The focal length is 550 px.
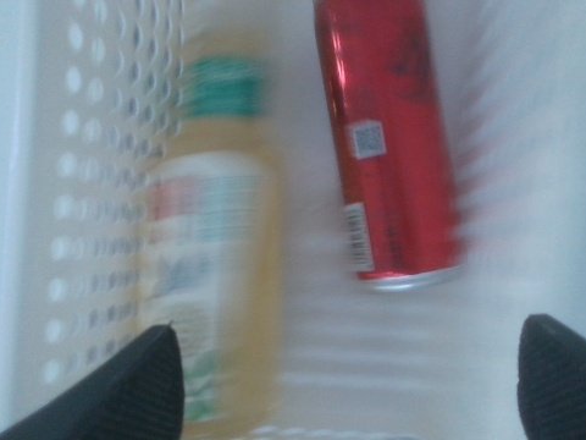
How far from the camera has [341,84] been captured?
23.8 cm

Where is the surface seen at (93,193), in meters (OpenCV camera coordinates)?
(-0.078, -0.010, 0.224)

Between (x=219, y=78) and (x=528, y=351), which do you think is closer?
(x=528, y=351)

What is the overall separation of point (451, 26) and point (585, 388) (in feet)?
0.79

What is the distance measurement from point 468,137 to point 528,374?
0.630ft

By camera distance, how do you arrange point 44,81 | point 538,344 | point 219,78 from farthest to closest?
point 219,78, point 44,81, point 538,344

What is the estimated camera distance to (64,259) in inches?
8.34

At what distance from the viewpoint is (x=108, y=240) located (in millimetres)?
232

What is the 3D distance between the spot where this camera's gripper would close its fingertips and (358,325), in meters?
0.17

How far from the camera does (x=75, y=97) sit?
213mm

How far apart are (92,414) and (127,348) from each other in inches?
0.90

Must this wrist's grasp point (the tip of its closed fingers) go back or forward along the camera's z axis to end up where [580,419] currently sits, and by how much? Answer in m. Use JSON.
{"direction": "back", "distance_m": 0.028}

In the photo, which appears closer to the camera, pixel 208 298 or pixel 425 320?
pixel 208 298

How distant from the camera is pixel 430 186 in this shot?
23.7 cm

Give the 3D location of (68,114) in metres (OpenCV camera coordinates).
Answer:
(-0.082, -0.039, 0.211)

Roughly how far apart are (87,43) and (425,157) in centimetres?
14.2

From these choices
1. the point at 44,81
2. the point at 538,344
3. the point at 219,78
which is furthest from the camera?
the point at 219,78

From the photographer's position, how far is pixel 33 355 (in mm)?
208

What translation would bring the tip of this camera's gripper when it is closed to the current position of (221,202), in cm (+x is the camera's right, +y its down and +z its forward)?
(-4.0, -3.8, 10.3)

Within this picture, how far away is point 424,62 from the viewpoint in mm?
241

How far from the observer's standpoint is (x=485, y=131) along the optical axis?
0.28m

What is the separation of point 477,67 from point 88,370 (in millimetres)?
235

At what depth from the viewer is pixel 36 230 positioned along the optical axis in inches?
7.98

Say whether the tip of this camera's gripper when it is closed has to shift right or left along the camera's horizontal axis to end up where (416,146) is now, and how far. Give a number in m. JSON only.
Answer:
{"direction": "right", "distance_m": 0.041}

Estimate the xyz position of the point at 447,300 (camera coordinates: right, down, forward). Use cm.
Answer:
(8.1, 4.2, 28.7)

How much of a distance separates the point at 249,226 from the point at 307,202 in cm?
6.8

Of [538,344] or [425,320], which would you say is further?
[425,320]
